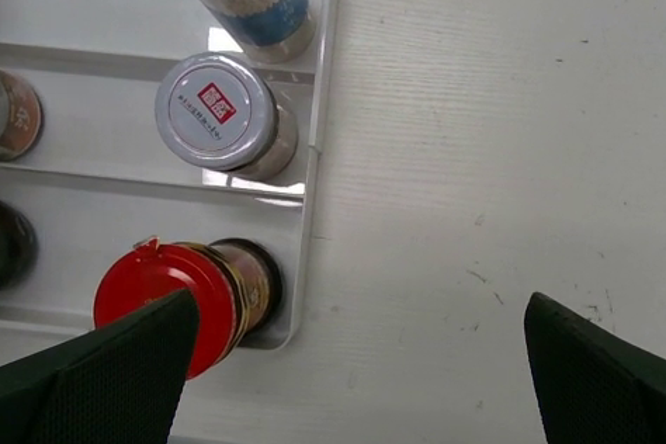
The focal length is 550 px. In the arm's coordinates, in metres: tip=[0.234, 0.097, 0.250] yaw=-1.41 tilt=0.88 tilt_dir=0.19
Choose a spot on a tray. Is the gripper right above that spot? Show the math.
Tray: at (62, 0)
Where the gripper would land: (387, 263)
Gap right in the image ≈ -0.230 m
Gap up in the image ≈ 0.183 m
Image right, in the arm's axes = (cos(yaw), sin(yaw)) = (cos(-1.41), sin(-1.41)) = (0.160, -0.987)
Image up, in the arm's axes = (-sin(yaw), cos(yaw)) = (0.987, 0.160)
Move = gap right × image right + gap up × image up = -0.230 × (0.160, -0.987) + 0.183 × (0.987, 0.160) = (0.144, 0.256) m
New position = tip + move = (0.234, 0.097) + (0.144, 0.256) = (0.378, 0.353) m
Distance to move = √(0.144² + 0.256²) = 0.294 m
Lined up (within 0.02 m)? 0.294 ≥ 0.02, so no
